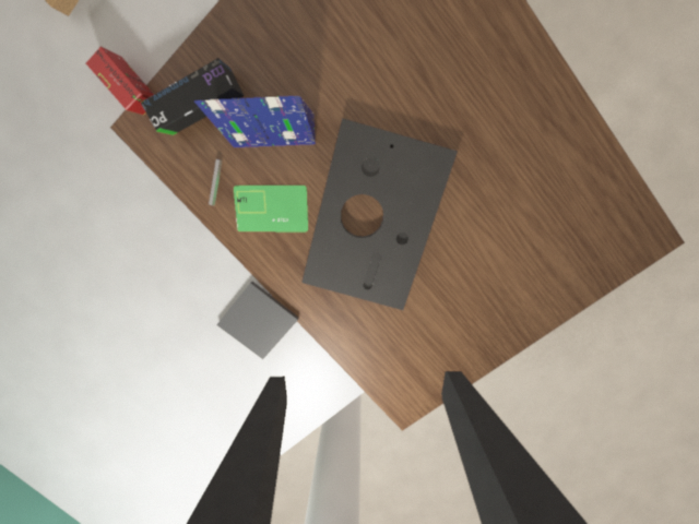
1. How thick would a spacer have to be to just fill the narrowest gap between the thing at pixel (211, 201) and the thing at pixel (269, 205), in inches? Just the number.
0.7
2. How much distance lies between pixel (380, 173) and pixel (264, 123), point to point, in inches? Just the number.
5.1
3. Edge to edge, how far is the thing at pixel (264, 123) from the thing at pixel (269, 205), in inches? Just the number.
1.7
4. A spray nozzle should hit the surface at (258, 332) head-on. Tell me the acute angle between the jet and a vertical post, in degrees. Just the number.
0
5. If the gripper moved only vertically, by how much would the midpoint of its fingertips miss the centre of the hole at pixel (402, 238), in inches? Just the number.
1.8
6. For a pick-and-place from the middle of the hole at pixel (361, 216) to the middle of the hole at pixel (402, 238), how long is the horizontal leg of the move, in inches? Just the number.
2.1
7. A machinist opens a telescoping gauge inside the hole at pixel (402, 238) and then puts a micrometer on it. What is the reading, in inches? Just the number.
0.6
